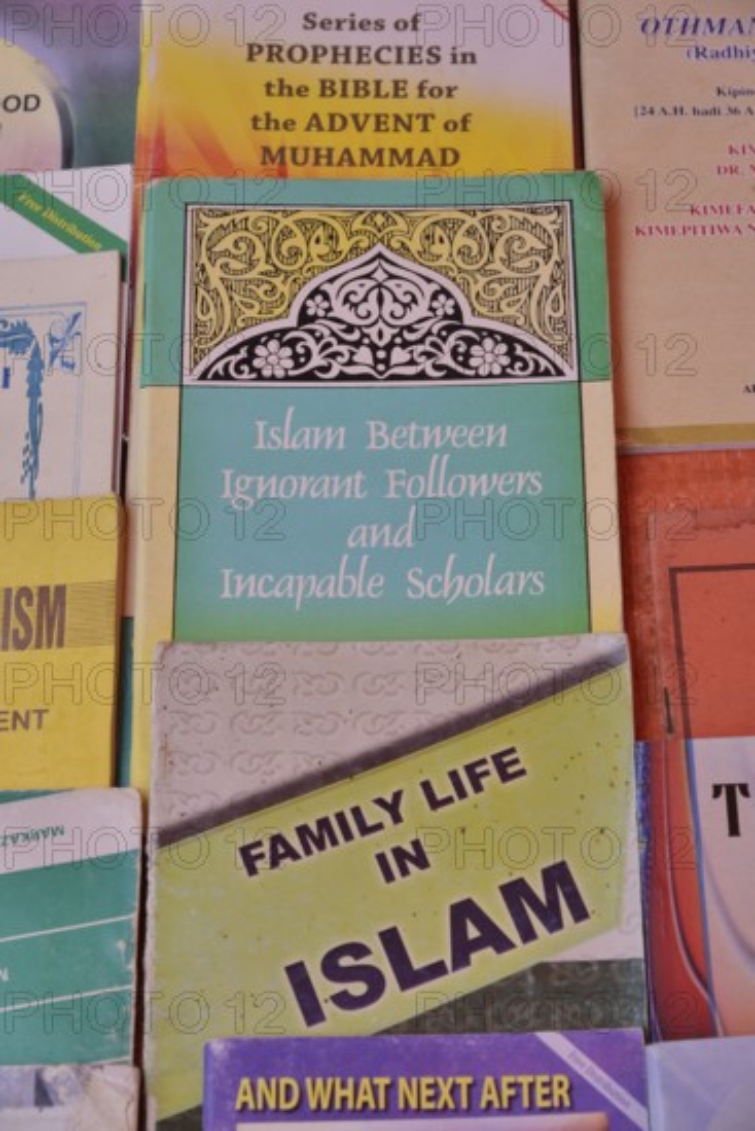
I need to know: is the book cover seen at (371,414) over 40 centimeters from the camera?
Answer:
yes
Guess how far the spot at (486,552) is from the lens. [centimeters]
Answer:
64.0 centimeters
what depth is the spot at (406,293) at
[centimeters]
Answer:
66.1 centimeters
